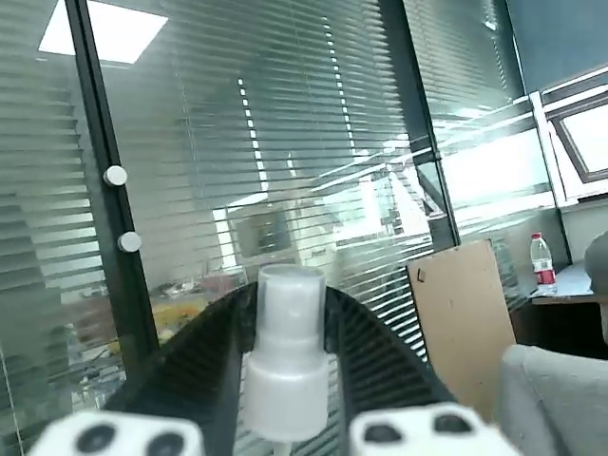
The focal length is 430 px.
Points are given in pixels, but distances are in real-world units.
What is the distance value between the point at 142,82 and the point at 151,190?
7.26 inches

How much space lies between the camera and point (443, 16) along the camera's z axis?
1325mm

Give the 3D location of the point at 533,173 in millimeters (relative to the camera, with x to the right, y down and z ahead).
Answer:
(764, -192, 1498)

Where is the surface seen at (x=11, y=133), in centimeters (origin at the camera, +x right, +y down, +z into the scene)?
(-41.6, -13.1, 59.0)

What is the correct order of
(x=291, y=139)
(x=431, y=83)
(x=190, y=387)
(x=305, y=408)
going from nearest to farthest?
(x=190, y=387) < (x=305, y=408) < (x=291, y=139) < (x=431, y=83)

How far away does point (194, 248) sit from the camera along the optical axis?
0.724 meters

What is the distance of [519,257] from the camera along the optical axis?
52.75 inches

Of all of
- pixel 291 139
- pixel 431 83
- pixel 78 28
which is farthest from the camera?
pixel 431 83

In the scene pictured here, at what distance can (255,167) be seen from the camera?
32.51 inches

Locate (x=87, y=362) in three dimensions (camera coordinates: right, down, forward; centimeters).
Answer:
(-31.8, 18.9, 60.5)

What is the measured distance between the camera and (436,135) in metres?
1.199

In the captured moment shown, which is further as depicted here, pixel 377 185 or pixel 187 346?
pixel 377 185

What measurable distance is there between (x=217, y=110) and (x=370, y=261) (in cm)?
46.1

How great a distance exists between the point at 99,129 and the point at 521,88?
144.4cm

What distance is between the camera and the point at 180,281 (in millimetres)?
699

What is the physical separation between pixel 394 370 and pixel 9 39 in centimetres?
74.6

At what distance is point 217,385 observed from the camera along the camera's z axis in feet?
0.296

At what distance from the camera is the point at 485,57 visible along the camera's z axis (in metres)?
1.438

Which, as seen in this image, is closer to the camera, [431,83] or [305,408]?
[305,408]

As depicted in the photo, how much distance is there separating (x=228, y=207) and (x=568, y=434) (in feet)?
1.939

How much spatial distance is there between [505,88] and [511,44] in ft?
0.709

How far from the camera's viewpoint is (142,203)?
684 millimetres

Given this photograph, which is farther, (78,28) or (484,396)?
(484,396)
